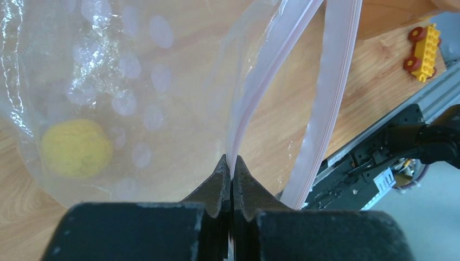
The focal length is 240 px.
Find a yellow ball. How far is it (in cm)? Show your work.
Pixel: (77, 148)
Endpoints: (77, 119), (77, 178)
Apparent size = 178 - 119 = 59 px
True size ≈ 7.2 cm
Distance = focal length × true size / apparent size = 240 × 7.2 / 59 = 29.3 cm
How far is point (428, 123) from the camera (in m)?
0.499
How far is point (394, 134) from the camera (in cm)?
42.7
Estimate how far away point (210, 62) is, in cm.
33.7
